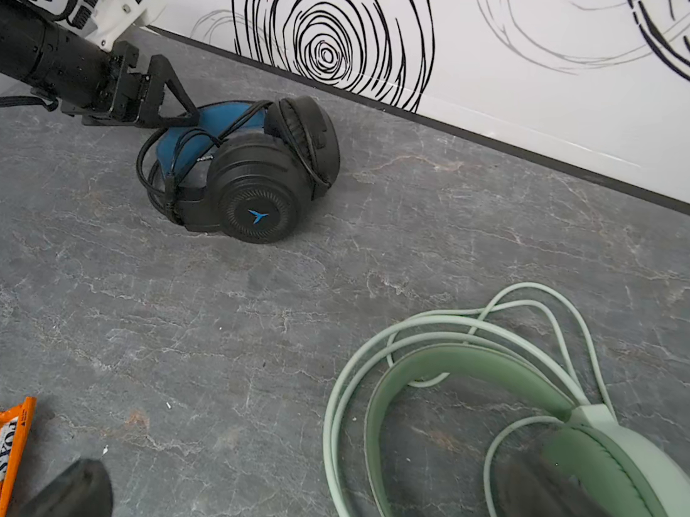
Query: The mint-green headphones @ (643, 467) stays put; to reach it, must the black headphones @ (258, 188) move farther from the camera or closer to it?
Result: Closer
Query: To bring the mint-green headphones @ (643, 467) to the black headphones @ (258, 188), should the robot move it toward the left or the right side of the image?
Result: Left
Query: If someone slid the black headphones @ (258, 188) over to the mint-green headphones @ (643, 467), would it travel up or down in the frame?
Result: Down
